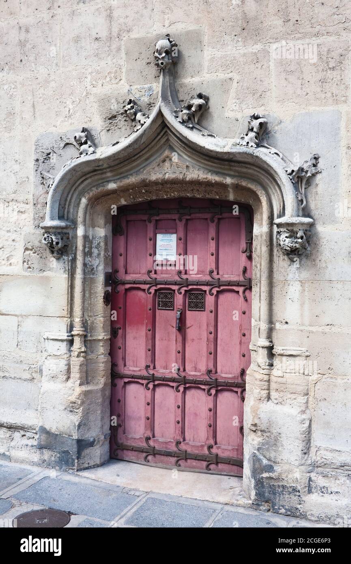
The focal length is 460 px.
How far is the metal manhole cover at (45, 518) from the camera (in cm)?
284.8
